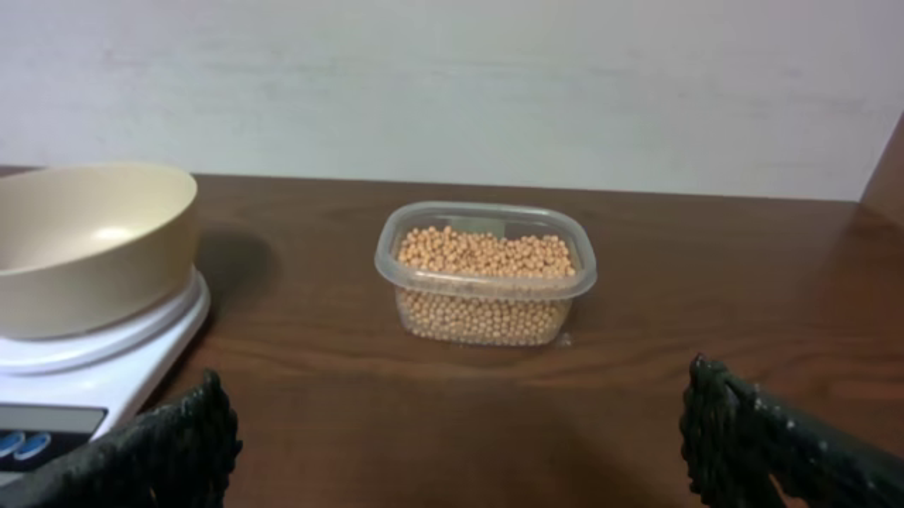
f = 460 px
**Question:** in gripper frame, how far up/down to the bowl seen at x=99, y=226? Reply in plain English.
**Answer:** The TCP, moving up or down in the gripper frame to center on the bowl seen at x=99, y=226, needs to go 6.5 cm down.

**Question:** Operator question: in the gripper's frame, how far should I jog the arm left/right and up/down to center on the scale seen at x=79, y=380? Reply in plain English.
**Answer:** It's 23.0 cm to the left and 11.9 cm down in the gripper's frame.

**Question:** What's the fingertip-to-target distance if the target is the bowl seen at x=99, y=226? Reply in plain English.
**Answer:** Around 40.3 cm, I'd say.

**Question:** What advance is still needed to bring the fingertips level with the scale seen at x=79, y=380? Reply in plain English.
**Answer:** Around 15.0 cm forward.

